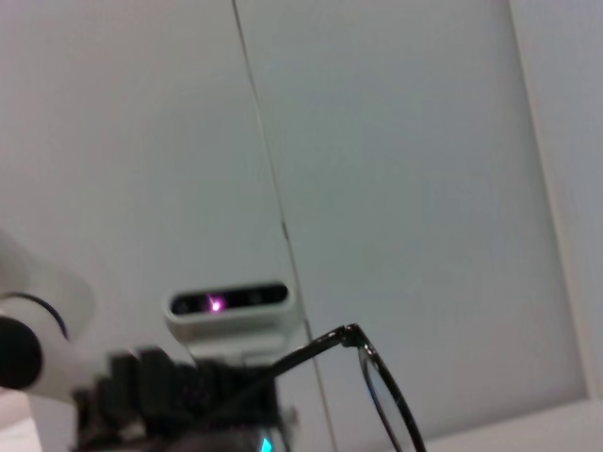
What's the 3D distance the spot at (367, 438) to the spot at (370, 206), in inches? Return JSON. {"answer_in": 13.5}
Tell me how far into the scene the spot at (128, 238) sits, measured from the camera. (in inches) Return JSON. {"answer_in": 31.6}
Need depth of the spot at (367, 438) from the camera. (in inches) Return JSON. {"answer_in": 33.3}
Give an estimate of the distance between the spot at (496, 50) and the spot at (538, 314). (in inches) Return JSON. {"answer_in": 15.5}
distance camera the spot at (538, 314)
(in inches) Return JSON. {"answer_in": 33.7}
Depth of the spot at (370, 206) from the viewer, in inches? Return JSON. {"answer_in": 32.7}
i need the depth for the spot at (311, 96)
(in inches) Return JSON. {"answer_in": 31.9}
